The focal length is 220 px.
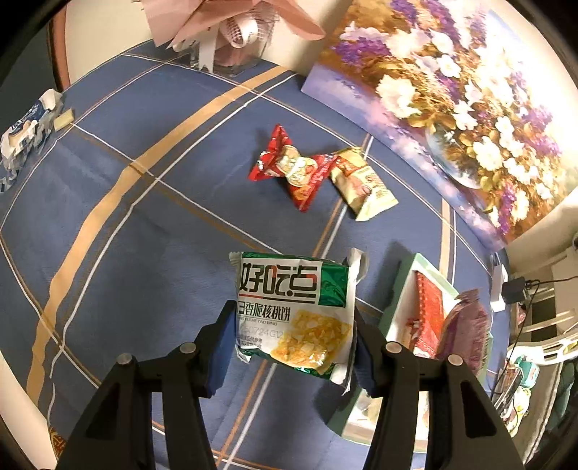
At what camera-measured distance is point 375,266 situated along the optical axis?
0.831 feet

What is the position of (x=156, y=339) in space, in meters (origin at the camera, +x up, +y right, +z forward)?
(-0.079, -0.113, 0.155)

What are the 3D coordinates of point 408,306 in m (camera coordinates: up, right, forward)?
(-0.074, 0.153, 0.246)

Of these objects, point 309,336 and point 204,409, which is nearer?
point 309,336

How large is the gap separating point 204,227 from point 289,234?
88 millimetres

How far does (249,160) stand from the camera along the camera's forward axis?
25.0cm

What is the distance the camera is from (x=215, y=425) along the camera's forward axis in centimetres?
14.2

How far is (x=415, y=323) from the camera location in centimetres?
22.3

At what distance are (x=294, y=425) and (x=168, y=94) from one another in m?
0.460

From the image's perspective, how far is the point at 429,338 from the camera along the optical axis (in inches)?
8.19

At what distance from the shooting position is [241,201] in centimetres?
22.7

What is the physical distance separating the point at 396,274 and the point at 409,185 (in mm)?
181

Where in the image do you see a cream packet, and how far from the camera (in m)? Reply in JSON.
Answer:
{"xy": [361, 184], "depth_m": 0.248}

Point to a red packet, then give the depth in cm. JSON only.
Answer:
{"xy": [294, 170], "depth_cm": 21.1}

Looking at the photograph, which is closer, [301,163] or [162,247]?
[162,247]

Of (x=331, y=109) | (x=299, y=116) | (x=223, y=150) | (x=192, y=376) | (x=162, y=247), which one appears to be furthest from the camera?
(x=331, y=109)

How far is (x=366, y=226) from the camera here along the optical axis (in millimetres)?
272

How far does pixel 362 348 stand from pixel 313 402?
0.482 feet

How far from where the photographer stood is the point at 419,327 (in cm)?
21.5
